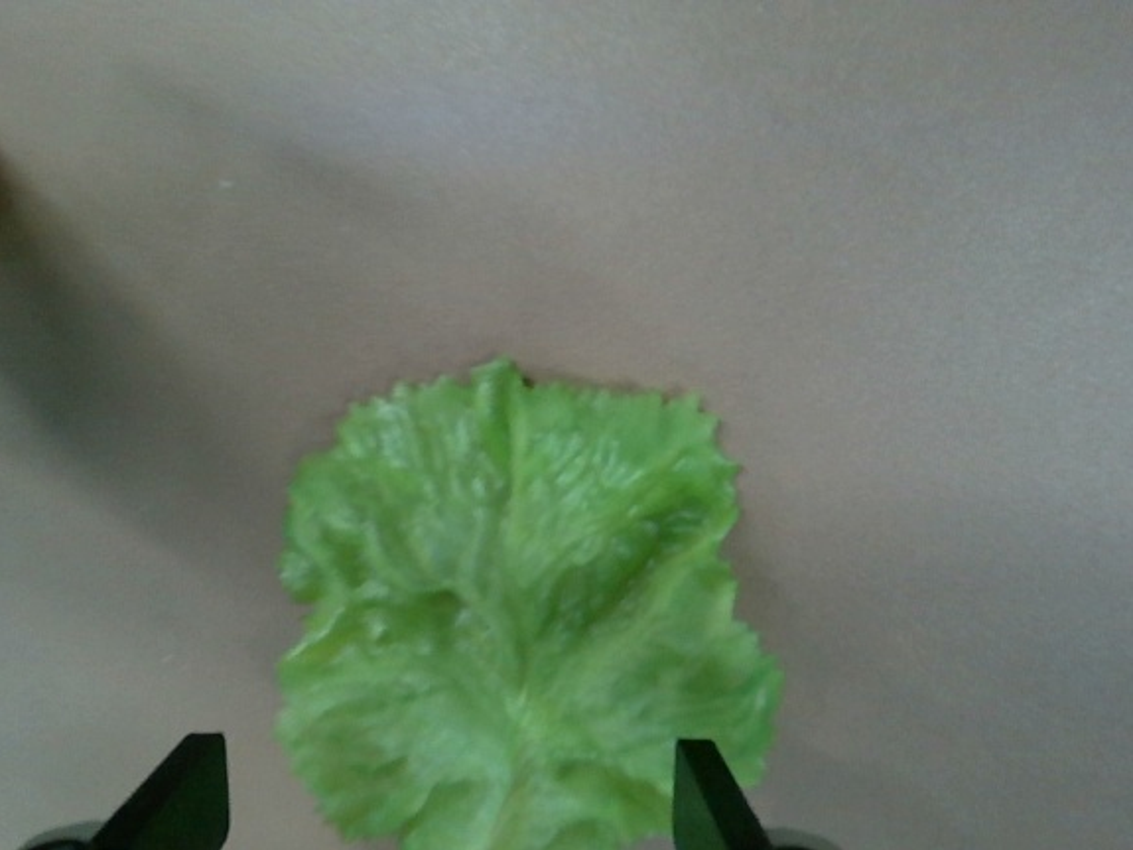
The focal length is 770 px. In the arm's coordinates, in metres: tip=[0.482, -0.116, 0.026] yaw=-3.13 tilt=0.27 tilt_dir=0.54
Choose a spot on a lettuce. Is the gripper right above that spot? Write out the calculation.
Lettuce: at (523, 626)
Where the gripper would land: (475, 715)
Error right in the image ≈ 0.011 m
Error up in the image ≈ 0.023 m
Image right, in the arm's axes = (cos(yaw), sin(yaw)) = (cos(-3.13), sin(-3.13)) = (-1.000, -0.012)
Image up, in the arm's axes = (-sin(yaw), cos(yaw)) = (0.012, -1.000)
Move = error right × image right + error up × image up = 0.011 × (-1.000, -0.012) + 0.023 × (0.012, -1.000) = (-0.011, -0.023) m
New position = tip + move = (0.482, -0.116) + (-0.011, -0.023) = (0.471, -0.139) m
Distance to move = √((-0.011)² + (-0.023)²) = 0.025 m
Lined up (within 0.02 m)? 0.025 ≥ 0.02, so no
